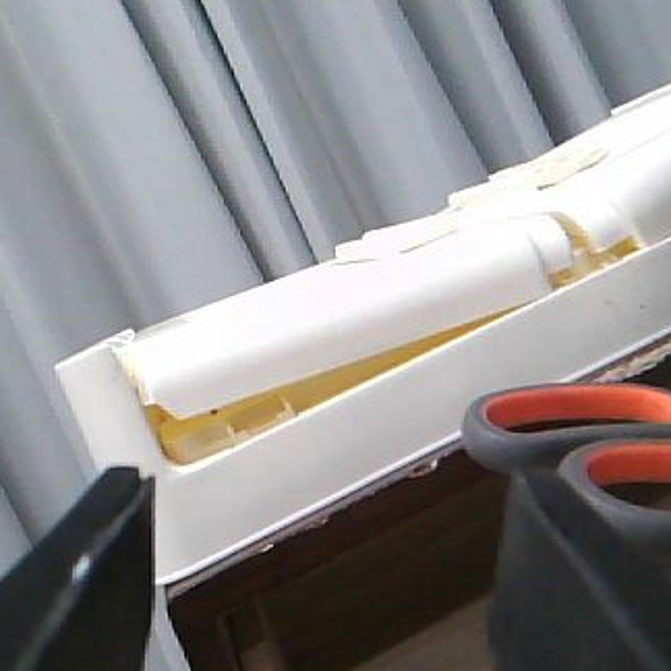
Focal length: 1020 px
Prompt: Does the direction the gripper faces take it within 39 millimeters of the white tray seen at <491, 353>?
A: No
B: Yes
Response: A: No

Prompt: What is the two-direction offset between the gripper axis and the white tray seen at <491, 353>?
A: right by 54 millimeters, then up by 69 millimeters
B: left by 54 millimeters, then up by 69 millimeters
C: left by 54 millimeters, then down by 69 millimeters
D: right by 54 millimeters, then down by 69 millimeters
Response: D: right by 54 millimeters, then down by 69 millimeters

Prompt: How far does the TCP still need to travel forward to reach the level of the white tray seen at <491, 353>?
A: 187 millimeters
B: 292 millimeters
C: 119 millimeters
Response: A: 187 millimeters

